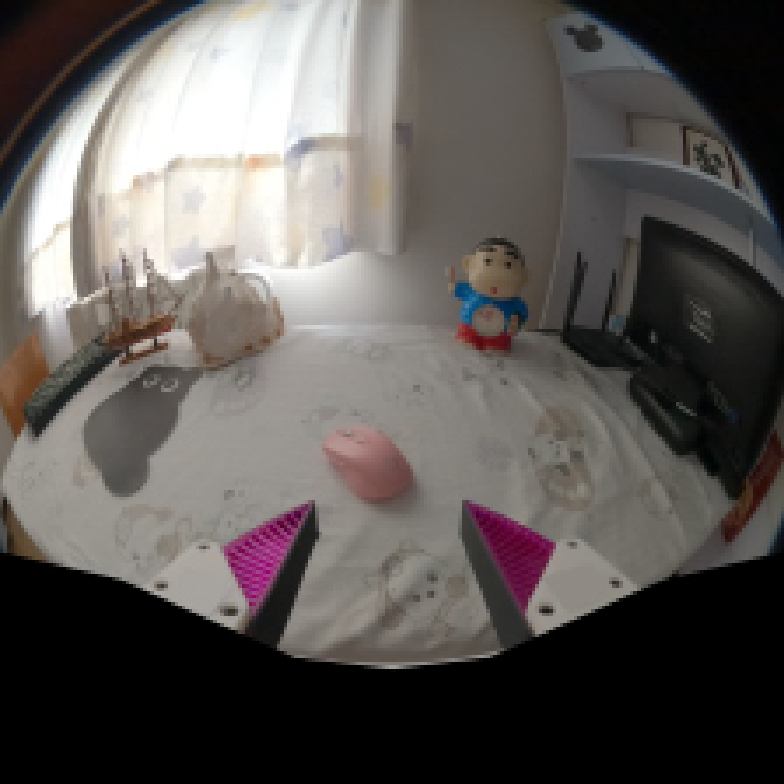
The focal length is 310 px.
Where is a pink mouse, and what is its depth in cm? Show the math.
Pixel: (372, 467)
Edges: (346, 483), (386, 443)
Span in pixels = √((386 - 346)² + (483 - 443)²) = 57 px
True span ≈ 5.7 cm
Distance = focal length × true span / span in pixels = 310 × 5.7 / 57 = 31.0 cm
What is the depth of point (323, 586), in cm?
21.1
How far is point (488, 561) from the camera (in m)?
0.097
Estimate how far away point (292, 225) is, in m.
0.617
